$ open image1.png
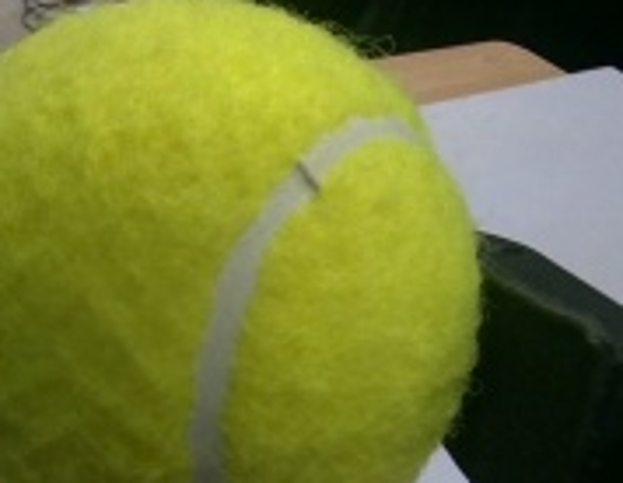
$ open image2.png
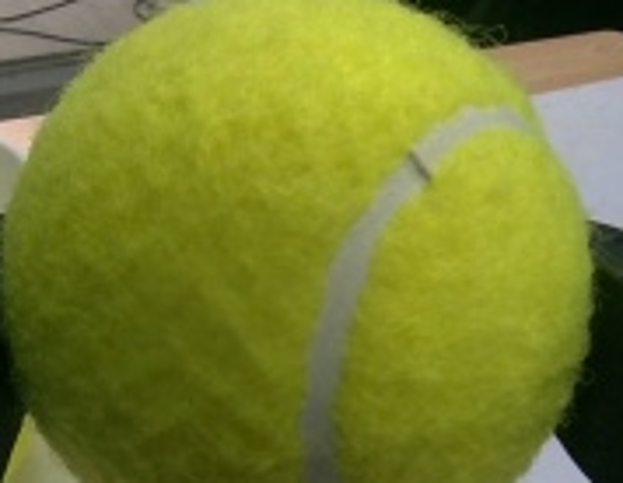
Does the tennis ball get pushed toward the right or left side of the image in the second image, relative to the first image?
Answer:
right
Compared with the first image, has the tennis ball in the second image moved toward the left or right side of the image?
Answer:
right
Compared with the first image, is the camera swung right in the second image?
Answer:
no
